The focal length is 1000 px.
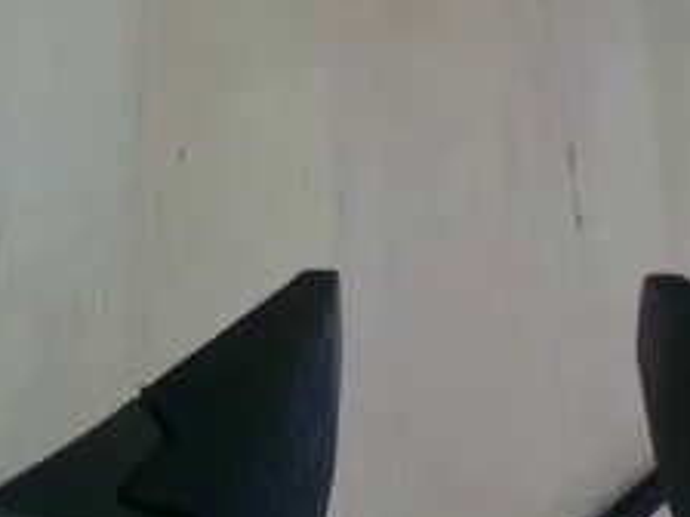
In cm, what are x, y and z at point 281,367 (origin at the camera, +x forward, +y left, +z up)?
(8.2, 0.5, -0.9)

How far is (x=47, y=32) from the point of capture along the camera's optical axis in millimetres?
227

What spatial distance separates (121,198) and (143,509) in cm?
16.9

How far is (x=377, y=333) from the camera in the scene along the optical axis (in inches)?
9.34

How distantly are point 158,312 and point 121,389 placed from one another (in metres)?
0.018

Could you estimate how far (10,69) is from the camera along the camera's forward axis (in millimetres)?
223

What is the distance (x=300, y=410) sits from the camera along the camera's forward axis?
0.085 metres

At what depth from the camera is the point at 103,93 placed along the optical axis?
0.228 metres

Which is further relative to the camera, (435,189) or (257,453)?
(435,189)

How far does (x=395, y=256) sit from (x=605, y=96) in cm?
7.8

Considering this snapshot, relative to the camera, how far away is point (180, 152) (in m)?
0.231

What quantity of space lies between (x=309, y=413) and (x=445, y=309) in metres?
0.157

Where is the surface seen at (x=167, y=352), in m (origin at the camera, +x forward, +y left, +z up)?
(0.222, 0.038, -0.020)

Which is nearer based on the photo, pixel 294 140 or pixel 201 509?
pixel 201 509

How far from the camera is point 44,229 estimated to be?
0.219 m

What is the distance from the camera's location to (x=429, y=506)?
9.19 inches

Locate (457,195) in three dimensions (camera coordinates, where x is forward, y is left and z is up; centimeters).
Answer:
(25.0, -2.8, 1.6)

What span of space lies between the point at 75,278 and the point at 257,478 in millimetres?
156

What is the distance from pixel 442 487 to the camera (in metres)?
0.235

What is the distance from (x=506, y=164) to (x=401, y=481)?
8.3 cm
